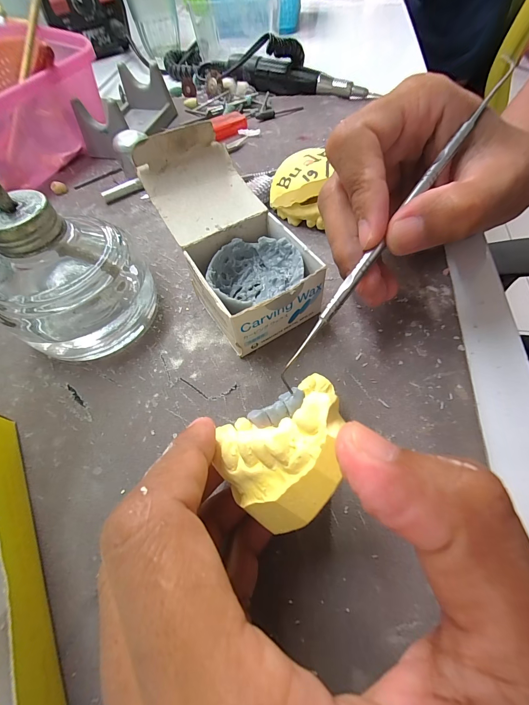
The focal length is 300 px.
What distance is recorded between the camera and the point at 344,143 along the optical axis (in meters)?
0.115

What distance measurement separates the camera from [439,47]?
0.899 metres

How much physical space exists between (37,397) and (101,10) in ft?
1.789

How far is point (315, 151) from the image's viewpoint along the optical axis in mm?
200

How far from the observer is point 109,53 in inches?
17.14

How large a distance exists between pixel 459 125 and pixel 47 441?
0.764ft

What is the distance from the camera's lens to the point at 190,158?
0.539ft

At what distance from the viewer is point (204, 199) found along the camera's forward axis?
163 millimetres

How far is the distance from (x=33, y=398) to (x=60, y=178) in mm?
222

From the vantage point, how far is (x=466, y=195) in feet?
0.354

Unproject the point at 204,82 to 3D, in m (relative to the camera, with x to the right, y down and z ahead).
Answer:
(-0.065, -0.295, 0.325)

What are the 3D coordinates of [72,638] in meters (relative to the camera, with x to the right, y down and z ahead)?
(-0.068, 0.102, 0.105)

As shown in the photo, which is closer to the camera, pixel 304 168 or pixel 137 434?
pixel 137 434

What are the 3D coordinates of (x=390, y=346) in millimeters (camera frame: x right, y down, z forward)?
(67, -3, 157)

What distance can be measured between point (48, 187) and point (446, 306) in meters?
0.316

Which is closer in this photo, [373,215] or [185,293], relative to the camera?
[373,215]

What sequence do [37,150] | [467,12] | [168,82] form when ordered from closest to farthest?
[37,150] → [168,82] → [467,12]

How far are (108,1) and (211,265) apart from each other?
0.515m

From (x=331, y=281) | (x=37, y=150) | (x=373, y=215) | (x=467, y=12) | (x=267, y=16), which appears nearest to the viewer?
(x=373, y=215)

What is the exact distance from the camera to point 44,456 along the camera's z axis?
0.453 feet

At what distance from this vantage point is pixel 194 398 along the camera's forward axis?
148mm

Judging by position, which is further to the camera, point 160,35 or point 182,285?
point 160,35

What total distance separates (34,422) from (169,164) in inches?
5.97
